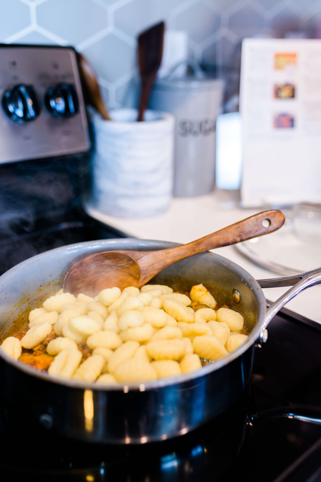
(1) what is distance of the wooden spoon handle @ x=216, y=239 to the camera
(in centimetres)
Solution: 63.9 centimetres
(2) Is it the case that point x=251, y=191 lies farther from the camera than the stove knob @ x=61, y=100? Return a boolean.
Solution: true
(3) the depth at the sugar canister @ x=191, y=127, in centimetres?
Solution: 95.3 centimetres
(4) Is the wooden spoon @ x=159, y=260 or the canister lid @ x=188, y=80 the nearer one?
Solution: the wooden spoon
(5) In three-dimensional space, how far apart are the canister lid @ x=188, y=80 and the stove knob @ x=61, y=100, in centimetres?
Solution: 26.0 centimetres
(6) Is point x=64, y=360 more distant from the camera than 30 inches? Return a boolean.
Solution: false
